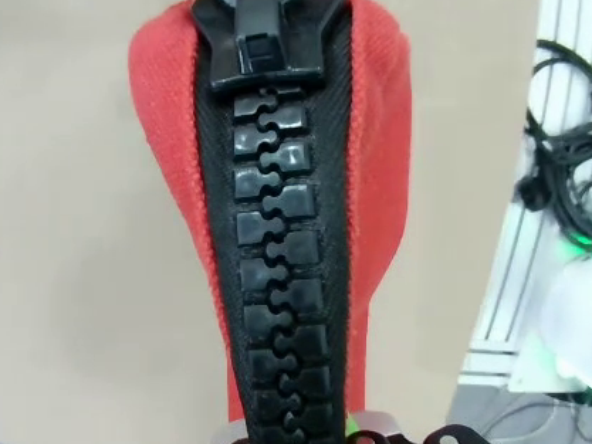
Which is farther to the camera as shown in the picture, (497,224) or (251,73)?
(497,224)

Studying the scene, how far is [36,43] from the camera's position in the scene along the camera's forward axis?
0.307 m

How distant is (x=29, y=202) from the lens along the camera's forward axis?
0.331 metres

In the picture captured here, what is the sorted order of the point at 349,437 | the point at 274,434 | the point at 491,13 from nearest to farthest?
the point at 274,434 → the point at 349,437 → the point at 491,13

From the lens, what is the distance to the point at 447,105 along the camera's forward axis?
0.363 m

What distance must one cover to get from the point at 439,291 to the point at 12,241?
1.075 ft

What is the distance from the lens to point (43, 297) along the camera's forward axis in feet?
1.141

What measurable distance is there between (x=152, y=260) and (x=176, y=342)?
67 mm

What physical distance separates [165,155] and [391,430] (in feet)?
0.270

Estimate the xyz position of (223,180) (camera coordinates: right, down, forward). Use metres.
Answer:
(-0.012, -0.007, 0.085)

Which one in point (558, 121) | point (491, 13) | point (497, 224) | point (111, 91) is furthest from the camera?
point (558, 121)

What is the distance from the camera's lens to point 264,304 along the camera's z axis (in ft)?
0.260

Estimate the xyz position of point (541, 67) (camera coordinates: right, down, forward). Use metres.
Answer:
(0.270, -0.170, 0.505)

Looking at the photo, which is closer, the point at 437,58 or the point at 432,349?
the point at 437,58

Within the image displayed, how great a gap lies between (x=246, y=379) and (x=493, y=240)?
0.353 metres

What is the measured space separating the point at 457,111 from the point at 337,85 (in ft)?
0.997

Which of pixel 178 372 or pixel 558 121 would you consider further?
pixel 558 121

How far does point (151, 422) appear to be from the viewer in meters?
0.384

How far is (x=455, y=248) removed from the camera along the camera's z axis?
0.390 m

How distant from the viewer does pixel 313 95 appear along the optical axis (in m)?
0.085

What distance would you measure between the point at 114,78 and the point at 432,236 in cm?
25.6

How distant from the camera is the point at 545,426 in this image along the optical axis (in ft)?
5.083

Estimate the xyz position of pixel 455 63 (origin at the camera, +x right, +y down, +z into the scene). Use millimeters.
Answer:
(118, -117, 357)
